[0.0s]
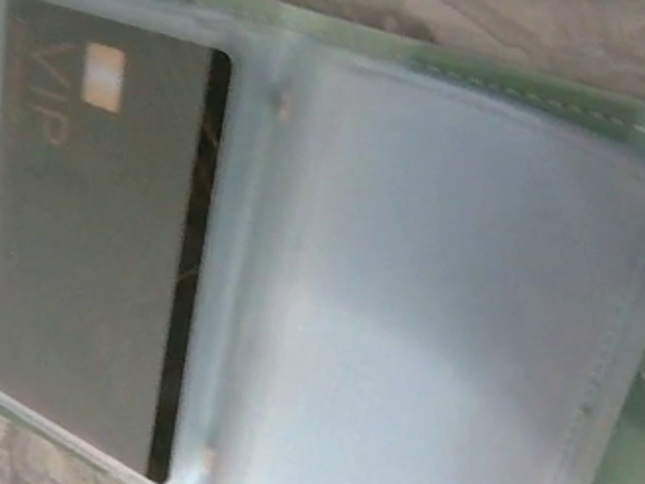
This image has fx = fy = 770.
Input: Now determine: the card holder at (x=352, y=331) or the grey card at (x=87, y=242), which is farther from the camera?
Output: grey card
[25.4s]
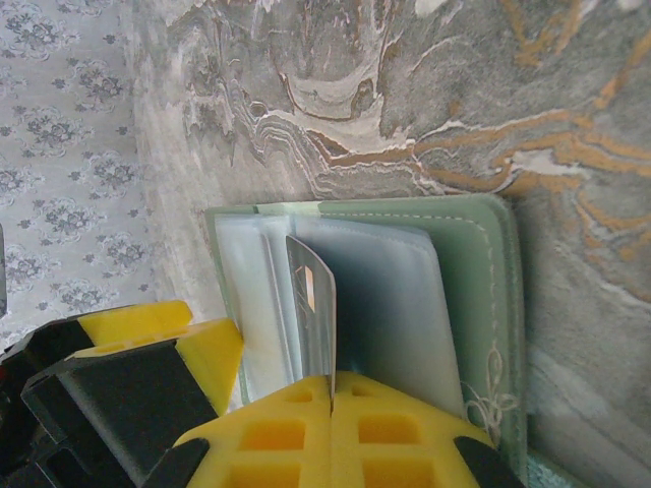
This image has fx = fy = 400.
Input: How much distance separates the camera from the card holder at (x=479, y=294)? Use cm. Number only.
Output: 6.8
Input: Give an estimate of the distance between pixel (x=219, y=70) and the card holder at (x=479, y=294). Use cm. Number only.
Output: 15.7
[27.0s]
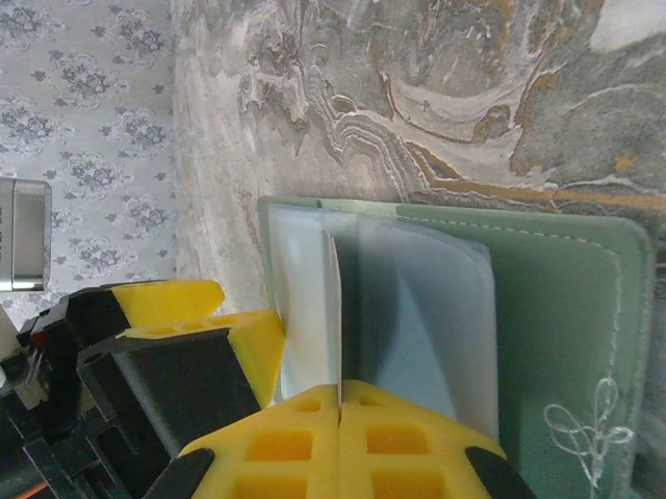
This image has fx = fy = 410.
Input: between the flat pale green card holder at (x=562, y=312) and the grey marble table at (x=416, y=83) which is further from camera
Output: grey marble table
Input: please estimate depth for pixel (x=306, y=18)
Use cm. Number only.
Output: 15.8
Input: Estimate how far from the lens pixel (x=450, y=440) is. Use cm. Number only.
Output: 6.5
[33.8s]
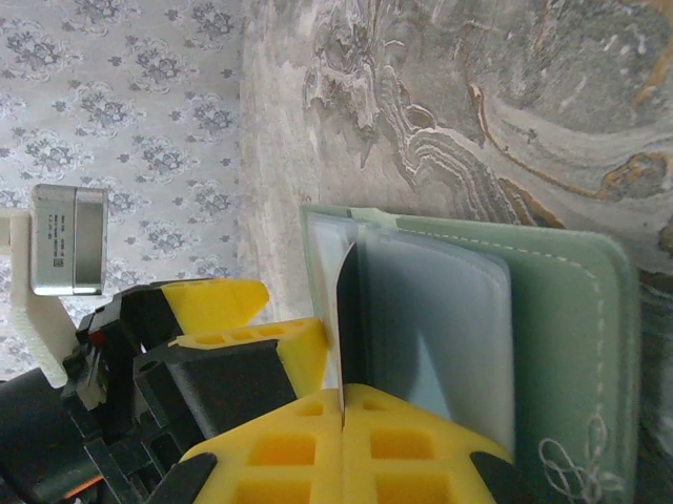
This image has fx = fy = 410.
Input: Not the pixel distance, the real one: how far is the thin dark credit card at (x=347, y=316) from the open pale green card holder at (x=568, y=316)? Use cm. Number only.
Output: 6.1
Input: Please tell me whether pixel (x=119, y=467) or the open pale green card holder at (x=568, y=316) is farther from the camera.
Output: pixel (x=119, y=467)
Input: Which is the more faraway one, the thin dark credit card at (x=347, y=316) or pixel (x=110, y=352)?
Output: pixel (x=110, y=352)
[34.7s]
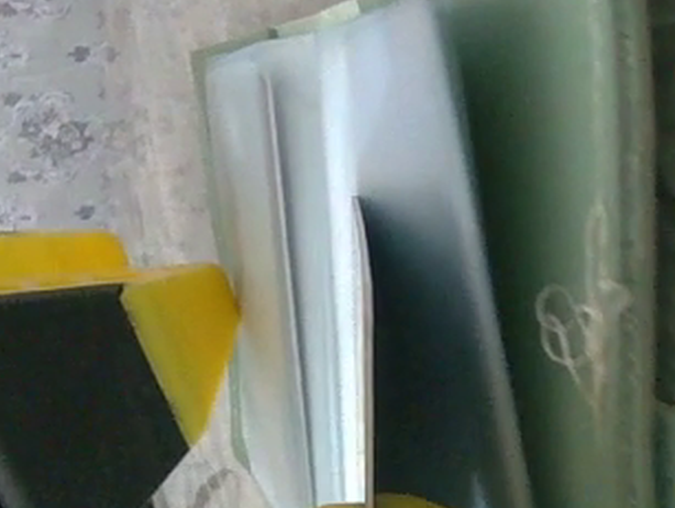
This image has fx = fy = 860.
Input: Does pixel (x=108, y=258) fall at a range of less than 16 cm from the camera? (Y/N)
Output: N
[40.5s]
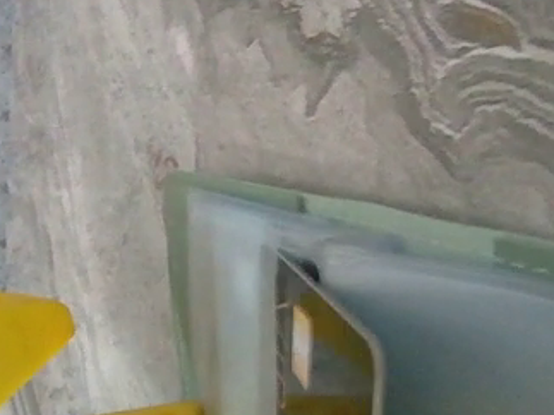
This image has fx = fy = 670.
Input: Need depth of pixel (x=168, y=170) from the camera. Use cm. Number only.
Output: 20.1
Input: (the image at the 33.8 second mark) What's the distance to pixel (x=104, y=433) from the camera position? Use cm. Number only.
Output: 14.5
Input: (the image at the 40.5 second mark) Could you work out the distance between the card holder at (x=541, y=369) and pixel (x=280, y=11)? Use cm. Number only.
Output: 9.2
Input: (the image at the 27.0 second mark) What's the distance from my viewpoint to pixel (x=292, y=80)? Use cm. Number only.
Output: 17.3
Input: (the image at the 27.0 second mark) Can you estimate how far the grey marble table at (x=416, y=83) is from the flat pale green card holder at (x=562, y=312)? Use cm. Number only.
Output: 6.7
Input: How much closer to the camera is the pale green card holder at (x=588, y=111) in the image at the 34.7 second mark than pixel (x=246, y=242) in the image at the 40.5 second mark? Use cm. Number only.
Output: 6.6
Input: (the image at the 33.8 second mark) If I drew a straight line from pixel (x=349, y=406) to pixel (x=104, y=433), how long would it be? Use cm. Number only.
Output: 11.4
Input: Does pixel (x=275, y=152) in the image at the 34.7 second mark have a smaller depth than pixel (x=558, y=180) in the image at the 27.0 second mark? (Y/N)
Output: N
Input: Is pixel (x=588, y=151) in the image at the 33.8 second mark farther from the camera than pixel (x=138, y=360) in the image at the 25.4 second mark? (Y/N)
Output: N
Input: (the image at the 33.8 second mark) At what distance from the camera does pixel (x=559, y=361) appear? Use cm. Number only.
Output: 6.7
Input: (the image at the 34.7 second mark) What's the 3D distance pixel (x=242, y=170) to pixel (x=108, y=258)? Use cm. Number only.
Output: 11.8
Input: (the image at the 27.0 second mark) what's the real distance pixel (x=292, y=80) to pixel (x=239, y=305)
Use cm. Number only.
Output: 15.8
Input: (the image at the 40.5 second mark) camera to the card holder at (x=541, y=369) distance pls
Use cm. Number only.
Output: 8.1
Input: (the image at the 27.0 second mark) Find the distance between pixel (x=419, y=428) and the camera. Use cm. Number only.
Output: 7.0
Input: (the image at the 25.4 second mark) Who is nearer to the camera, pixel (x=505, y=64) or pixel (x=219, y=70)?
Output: pixel (x=505, y=64)
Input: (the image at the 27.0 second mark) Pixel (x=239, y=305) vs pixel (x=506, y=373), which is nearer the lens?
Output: pixel (x=506, y=373)
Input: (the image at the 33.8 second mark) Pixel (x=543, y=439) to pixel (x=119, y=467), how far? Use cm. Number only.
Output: 14.3
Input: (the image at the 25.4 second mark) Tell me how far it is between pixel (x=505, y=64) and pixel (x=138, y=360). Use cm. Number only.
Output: 13.8
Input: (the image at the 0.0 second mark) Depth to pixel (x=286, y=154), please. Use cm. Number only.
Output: 13.6
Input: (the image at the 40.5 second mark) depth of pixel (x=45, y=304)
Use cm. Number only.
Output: 23.5
